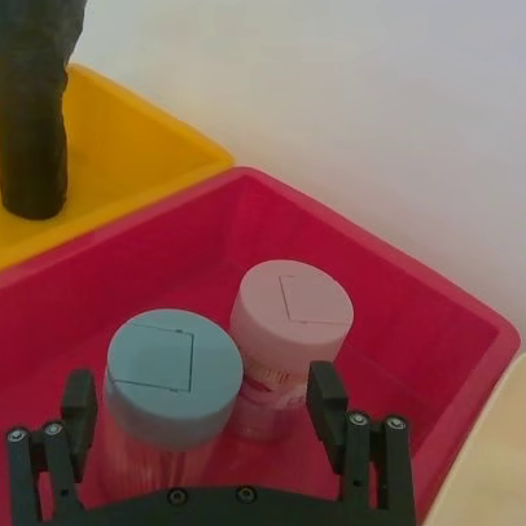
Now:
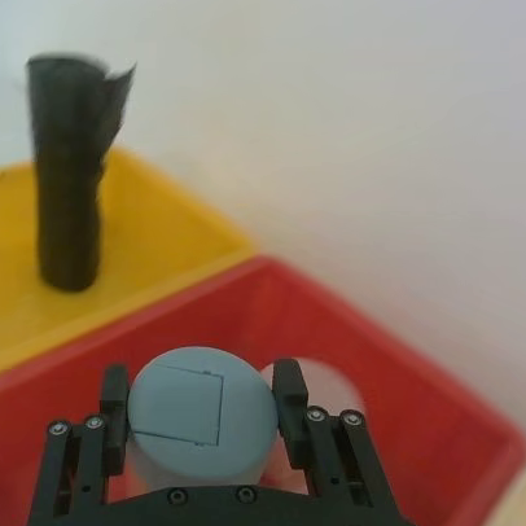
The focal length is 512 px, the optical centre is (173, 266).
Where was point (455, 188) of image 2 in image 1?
[382, 127]
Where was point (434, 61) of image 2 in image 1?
[357, 2]
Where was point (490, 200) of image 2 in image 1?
[413, 135]
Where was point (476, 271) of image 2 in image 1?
[404, 206]
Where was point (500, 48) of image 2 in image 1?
out of view
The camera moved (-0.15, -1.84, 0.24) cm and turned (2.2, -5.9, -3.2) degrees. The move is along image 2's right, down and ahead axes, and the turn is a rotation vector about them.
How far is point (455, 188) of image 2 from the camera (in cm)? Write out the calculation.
Match in image 1: (382, 127)
Lens distortion: small
Without the rotation = (382, 127) rotated by (-2.2, 5.9, 3.2) degrees = (451, 155)
Shift in y = 155 - 188 = -33 px
Pixels from centre = 155 - 266 = -111 px
Depth = (focal length × move down - pixels from centre × move ahead) / shift = (512 × (-1.84) - (-111) × 0.24) / (-33) = (-942.08 - (-26.64)) / (-33) = -915.44 / (-33) = 27.7 cm
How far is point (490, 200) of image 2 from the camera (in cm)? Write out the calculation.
Match in image 1: (413, 135)
Lens distortion: small
Without the rotation = (413, 135) rotated by (-2.2, 5.9, 3.2) degrees = (485, 165)
Shift in y = 165 - 200 = -35 px
Pixels from centre = 165 - 266 = -101 px
Depth = (focal length × move down - pixels from centre × move ahead) / shift = (512 × (-1.84) - (-101) × 0.24) / (-35) = (-942.08 - (-24.24)) / (-35) = -917.84 / (-35) = 26.2 cm
